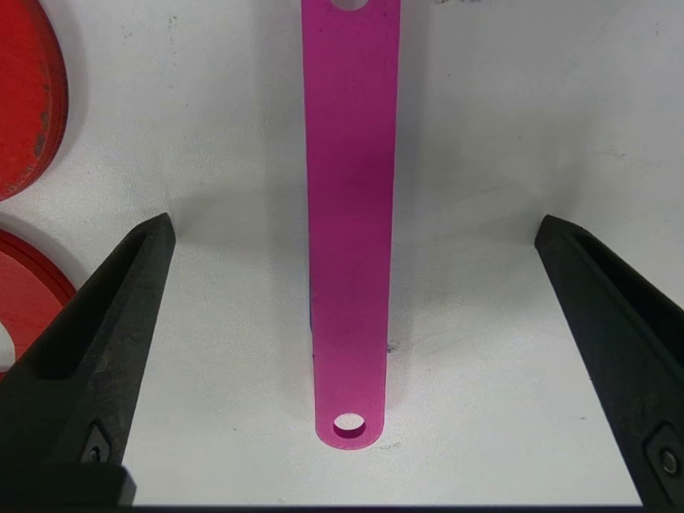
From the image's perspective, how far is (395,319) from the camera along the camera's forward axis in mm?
137

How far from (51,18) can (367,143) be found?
3.03 inches

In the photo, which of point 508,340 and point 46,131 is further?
point 508,340

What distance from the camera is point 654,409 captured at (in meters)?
0.082

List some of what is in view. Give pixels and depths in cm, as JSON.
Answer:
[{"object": "pink bar", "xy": [350, 210], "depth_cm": 11.1}]

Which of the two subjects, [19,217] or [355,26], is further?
[19,217]

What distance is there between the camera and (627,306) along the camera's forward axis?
0.089m

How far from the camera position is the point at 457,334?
0.140 m

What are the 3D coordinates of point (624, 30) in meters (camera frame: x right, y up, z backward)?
(0.063, 0.050, -0.108)

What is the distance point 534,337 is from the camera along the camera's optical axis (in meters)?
0.141

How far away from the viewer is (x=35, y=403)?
68mm

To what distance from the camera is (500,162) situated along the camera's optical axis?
11.9 centimetres

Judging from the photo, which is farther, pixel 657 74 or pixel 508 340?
pixel 508 340

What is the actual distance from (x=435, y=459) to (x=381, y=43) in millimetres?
129

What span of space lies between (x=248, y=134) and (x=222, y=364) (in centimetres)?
6.9

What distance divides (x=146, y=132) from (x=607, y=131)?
0.112m

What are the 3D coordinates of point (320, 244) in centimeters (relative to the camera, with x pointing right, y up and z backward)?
(-0.5, 0.3, -11.5)

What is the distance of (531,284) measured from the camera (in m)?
0.134
